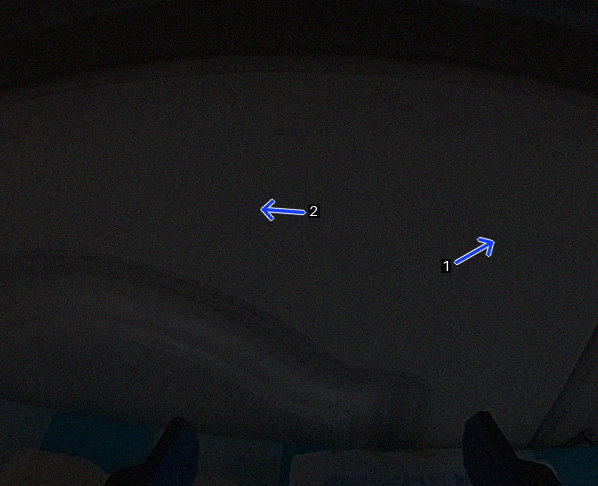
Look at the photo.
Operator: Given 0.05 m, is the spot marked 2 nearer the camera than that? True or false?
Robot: False.
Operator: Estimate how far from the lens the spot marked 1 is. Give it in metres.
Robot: Depth: 0.126 m.
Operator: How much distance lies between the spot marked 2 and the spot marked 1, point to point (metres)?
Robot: Close to 0.068 m.
